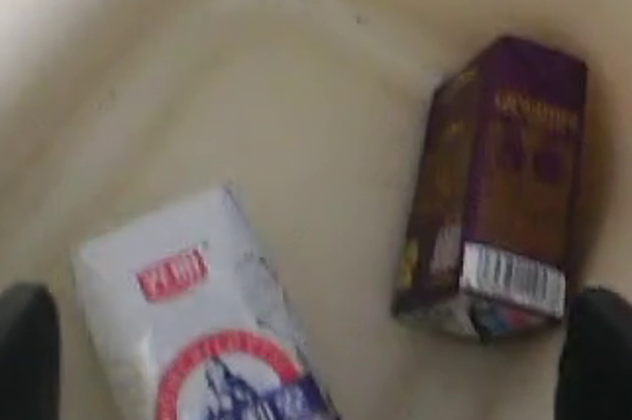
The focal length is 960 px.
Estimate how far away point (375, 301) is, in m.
0.301
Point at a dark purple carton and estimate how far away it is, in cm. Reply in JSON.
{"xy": [485, 252], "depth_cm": 26.8}
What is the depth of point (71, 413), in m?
0.094
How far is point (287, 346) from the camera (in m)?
0.263
